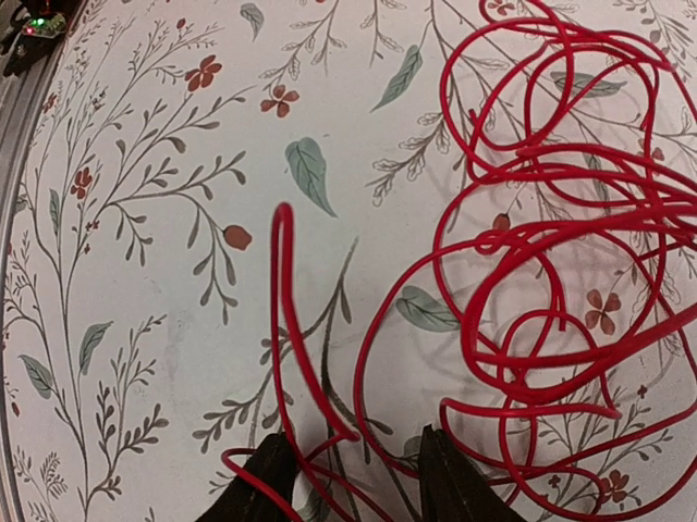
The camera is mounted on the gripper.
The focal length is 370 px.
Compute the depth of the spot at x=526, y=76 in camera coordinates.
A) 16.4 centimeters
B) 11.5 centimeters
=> B)
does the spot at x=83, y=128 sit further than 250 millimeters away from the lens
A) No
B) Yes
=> A)
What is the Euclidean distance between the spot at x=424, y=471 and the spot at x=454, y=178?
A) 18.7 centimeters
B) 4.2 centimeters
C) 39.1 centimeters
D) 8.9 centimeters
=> D)
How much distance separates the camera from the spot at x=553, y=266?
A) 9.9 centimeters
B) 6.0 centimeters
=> A)
